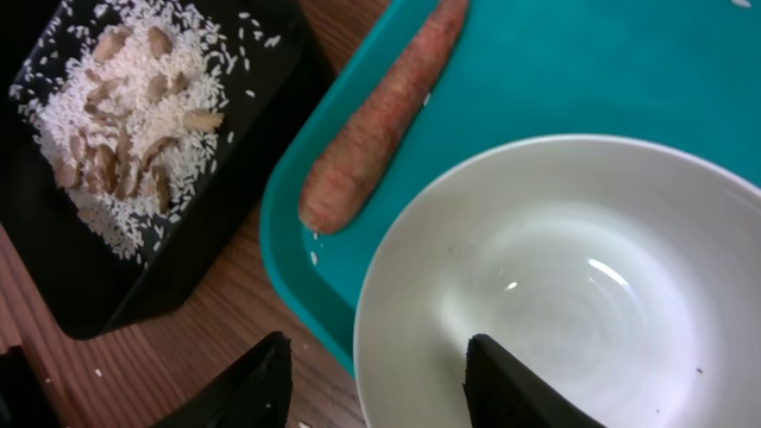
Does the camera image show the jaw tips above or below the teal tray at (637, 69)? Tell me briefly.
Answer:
In the camera image, the jaw tips are below the teal tray at (637, 69).
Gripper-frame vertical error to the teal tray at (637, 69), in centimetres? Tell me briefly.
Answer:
Around 6.0 centimetres up, I think.
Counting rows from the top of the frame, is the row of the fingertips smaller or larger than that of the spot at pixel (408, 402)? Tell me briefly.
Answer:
The row number is smaller for the fingertips.
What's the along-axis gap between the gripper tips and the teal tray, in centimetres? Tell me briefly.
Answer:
About 8.3 centimetres.
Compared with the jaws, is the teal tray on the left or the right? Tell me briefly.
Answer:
Confirmed: right.
